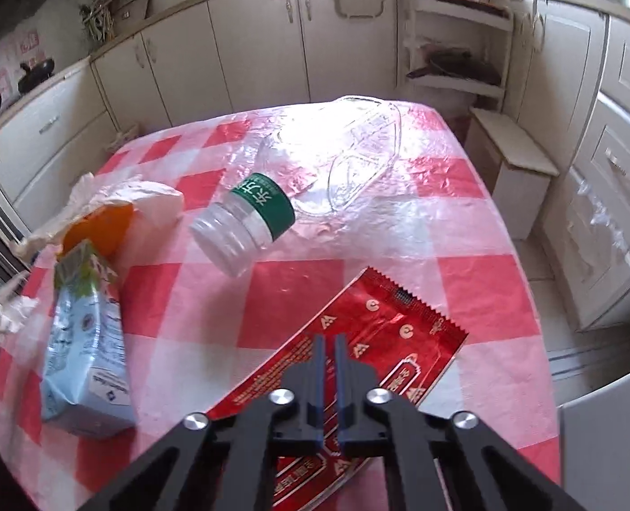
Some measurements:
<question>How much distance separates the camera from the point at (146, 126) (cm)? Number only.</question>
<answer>122.8</answer>
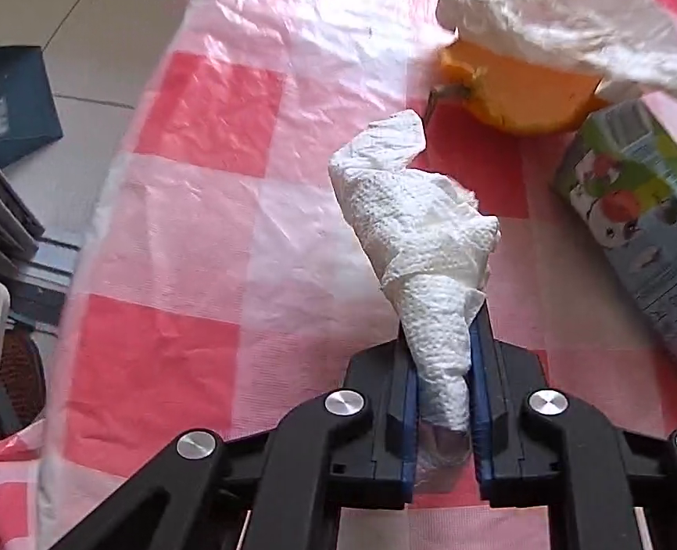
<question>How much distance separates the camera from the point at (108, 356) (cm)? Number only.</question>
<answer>14.5</answer>
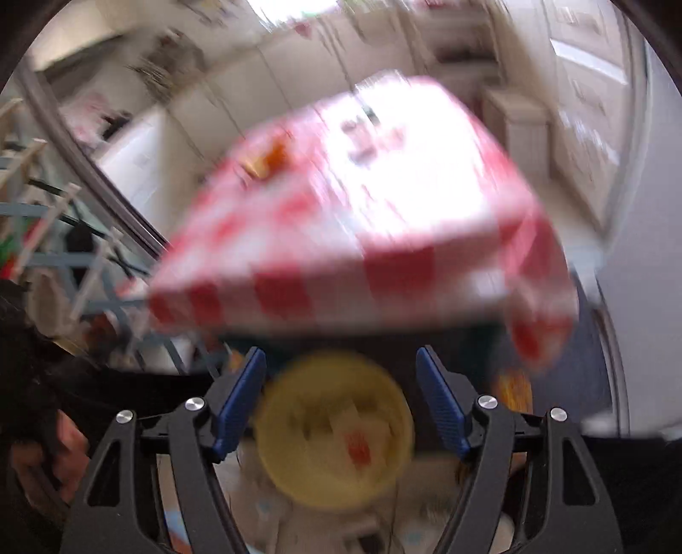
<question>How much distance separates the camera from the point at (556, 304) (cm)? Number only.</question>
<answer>15.5</answer>
